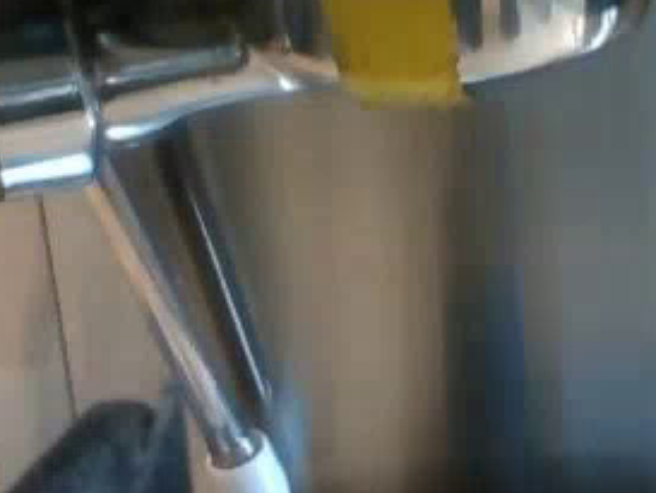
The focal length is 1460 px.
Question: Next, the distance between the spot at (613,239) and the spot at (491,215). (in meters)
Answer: roughly 0.023m

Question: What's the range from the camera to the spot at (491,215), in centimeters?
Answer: roughly 26.6cm

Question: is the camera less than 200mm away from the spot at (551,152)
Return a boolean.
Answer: false

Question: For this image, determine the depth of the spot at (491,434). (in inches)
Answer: roughly 11.3in

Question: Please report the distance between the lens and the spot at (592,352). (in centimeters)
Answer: roughly 27.5cm

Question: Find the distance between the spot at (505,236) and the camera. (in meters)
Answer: roughly 0.267m

